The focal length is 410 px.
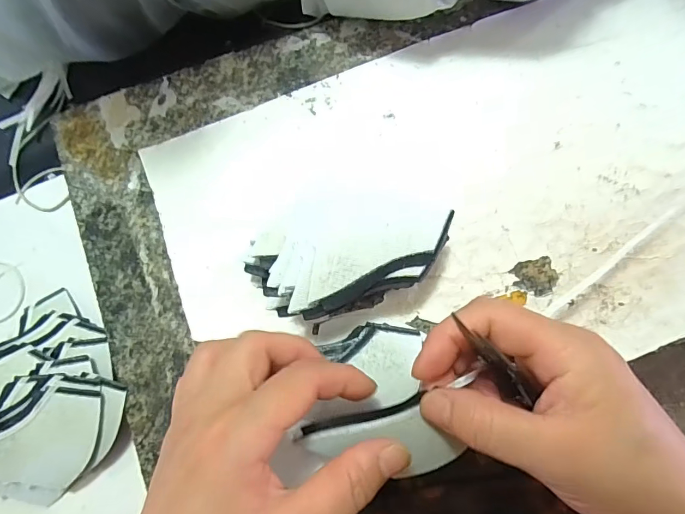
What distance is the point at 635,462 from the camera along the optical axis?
15.6cm

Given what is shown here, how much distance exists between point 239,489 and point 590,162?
0.289 metres

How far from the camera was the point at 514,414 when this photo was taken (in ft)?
0.574

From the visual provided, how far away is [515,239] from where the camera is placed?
27.6 cm

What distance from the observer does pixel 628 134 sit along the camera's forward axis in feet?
0.937

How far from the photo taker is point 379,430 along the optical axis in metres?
0.204

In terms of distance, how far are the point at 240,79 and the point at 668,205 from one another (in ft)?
1.015

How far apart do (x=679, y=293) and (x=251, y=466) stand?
28.1cm

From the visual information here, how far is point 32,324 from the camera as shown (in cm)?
29.7

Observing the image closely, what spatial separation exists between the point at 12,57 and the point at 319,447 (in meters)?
0.324

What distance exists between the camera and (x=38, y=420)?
0.257 meters

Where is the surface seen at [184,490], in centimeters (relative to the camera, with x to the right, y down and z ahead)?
(-6.1, 9.0, 15.8)

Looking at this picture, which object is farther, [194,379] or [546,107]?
[546,107]

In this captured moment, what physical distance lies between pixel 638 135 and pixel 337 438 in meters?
0.284

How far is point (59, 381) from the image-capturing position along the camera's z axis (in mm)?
259

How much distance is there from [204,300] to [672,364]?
109.7 cm

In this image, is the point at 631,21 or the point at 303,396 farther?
the point at 631,21

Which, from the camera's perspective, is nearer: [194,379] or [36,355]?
[194,379]

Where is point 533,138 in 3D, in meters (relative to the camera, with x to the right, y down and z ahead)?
(0.133, -0.083, 0.286)

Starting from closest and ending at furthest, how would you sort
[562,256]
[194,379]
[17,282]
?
1. [194,379]
2. [562,256]
3. [17,282]

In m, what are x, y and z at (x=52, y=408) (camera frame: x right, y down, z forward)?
(-0.181, 0.095, 0.256)

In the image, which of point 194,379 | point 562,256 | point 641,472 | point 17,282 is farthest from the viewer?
point 17,282

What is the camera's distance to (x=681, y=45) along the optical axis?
11.71 inches
